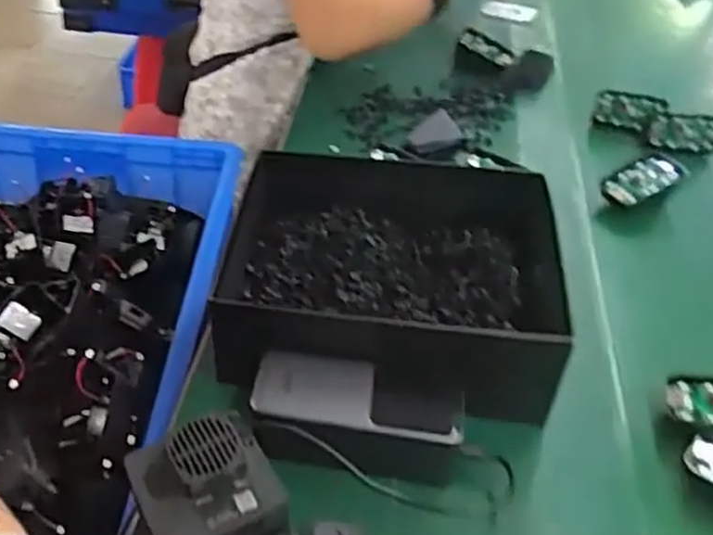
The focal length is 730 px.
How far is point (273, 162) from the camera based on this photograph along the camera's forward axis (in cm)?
60.2

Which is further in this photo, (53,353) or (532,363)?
(53,353)

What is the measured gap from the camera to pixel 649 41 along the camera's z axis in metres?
1.445

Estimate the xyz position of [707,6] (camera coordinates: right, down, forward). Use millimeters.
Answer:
(710, -541, 1590)

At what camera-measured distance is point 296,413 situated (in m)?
0.461

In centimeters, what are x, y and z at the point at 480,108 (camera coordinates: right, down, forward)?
(13.8, -18.3, 85.7)

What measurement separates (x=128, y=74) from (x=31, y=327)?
1718mm

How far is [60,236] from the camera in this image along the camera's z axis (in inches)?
26.66

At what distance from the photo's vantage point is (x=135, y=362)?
1.911 ft

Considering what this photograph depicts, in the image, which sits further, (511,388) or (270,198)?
(270,198)

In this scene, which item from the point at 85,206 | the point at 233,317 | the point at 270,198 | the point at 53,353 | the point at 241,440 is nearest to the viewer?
the point at 241,440

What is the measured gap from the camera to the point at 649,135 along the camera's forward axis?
2.721ft

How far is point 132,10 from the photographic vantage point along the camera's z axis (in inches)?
55.32

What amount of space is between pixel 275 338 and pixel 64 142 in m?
0.479

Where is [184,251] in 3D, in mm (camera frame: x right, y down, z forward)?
(-184, -17, 760)

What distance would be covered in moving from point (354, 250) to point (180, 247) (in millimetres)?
243

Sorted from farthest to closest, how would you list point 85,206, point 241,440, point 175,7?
point 175,7 > point 85,206 > point 241,440

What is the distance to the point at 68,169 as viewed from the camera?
816 mm

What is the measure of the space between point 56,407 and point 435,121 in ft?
1.452

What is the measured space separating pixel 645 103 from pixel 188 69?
0.595 m

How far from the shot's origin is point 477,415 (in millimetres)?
528

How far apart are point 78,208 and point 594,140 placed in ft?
1.882

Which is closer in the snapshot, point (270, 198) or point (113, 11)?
point (270, 198)
